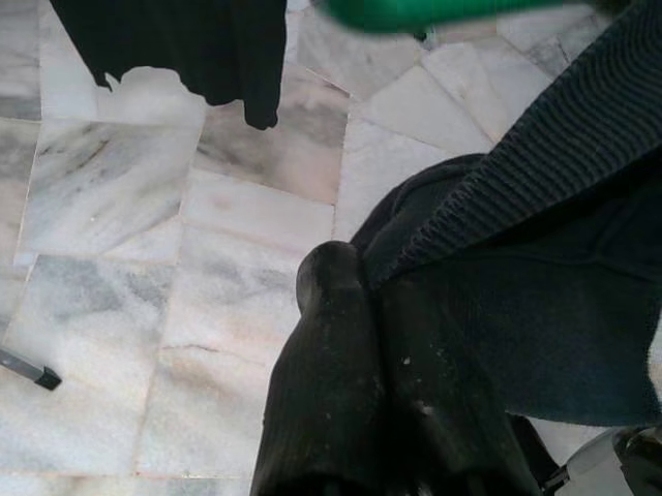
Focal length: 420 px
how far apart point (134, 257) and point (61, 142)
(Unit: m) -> 0.324 m
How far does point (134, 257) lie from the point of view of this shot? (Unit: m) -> 0.756 m
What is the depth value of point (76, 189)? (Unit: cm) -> 80.9 cm
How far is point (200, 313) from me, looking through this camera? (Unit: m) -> 0.731 m
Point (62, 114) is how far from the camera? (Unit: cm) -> 87.8 cm
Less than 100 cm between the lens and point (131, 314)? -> Yes
